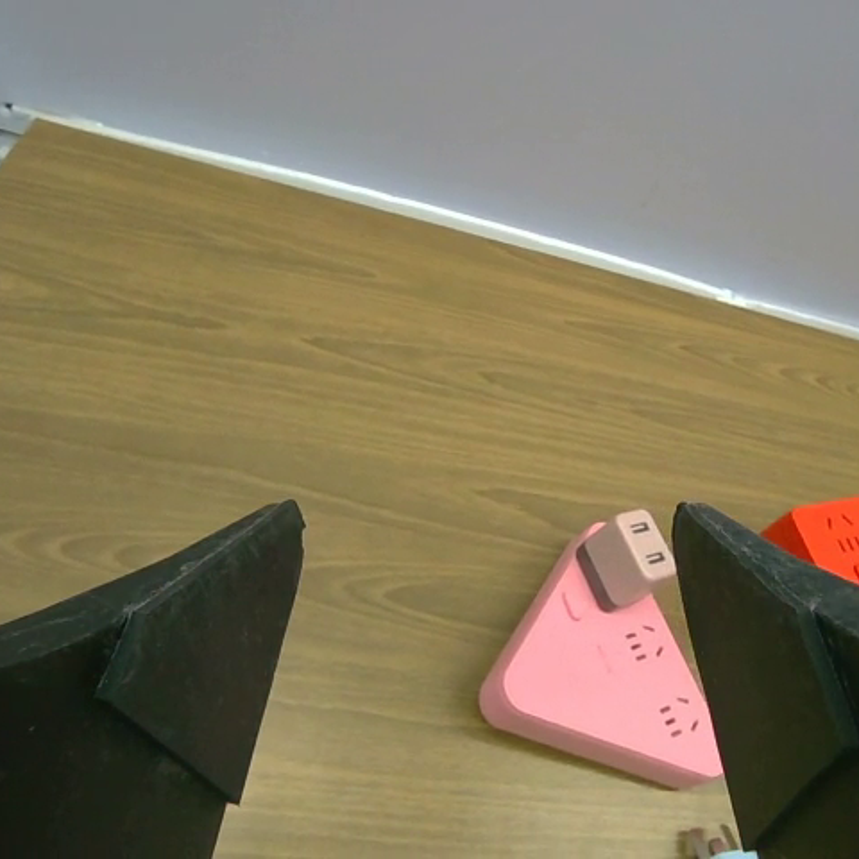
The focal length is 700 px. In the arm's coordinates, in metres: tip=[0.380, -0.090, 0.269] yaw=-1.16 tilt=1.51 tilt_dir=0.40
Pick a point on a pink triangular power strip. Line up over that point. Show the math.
Pink triangular power strip: pixel (595, 684)
Spot straight below the gripper: (363, 756)
Error right in the picture ≈ 0.109 m
Error up in the picture ≈ 0.033 m
Picture right, in the arm's axes = (cos(yaw), sin(yaw)) = (cos(-1.16), sin(-1.16)) = (0.399, -0.917)
Picture up, in the arm's axes = (-sin(yaw), cos(yaw)) = (0.917, 0.399)
Move = error right * picture right + error up * picture up = 0.109 * (0.399, -0.917) + 0.033 * (0.917, 0.399) = (0.074, -0.087) m
Target = tip + move = (0.380, -0.090) + (0.074, -0.087) = (0.454, -0.177) m
Length of the move = sqrt(0.074^2 + (-0.087)^2) = 0.114 m
Lined up before moving (within 0.02 m)? 0.114 >= 0.02, so no
